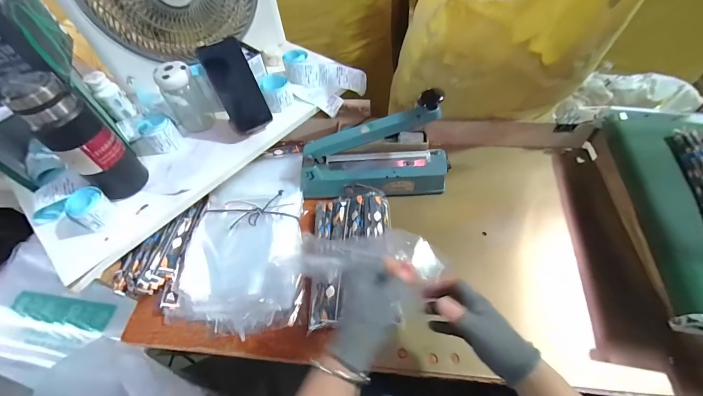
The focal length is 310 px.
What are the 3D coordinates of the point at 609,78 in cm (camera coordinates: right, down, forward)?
(75.8, -34.9, 90.1)

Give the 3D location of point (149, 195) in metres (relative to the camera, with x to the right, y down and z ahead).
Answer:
(-0.365, -0.005, 0.557)

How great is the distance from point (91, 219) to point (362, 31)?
1007mm

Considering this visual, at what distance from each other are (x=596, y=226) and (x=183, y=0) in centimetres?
96.0

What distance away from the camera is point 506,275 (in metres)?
0.678

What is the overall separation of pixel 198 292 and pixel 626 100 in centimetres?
122.9

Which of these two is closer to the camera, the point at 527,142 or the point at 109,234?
the point at 109,234

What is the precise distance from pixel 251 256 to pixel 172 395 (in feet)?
0.904

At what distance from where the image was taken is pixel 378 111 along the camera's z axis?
4.254ft

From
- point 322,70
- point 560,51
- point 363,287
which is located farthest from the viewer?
point 322,70

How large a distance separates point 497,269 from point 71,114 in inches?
32.49

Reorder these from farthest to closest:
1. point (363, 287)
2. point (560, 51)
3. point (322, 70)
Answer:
1. point (322, 70)
2. point (560, 51)
3. point (363, 287)

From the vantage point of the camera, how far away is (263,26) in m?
0.725

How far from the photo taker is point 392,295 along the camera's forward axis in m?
0.362

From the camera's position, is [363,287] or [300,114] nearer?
[363,287]

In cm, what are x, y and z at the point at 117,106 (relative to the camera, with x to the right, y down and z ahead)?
(-48.1, -18.7, 63.2)

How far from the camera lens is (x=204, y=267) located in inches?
21.72

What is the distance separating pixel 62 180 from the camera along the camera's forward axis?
0.534 meters

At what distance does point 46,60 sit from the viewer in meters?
0.455

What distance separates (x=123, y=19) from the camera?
0.596 m

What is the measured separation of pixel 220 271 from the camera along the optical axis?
54.6 cm

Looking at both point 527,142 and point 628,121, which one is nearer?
point 628,121

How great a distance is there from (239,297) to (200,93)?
0.425 metres
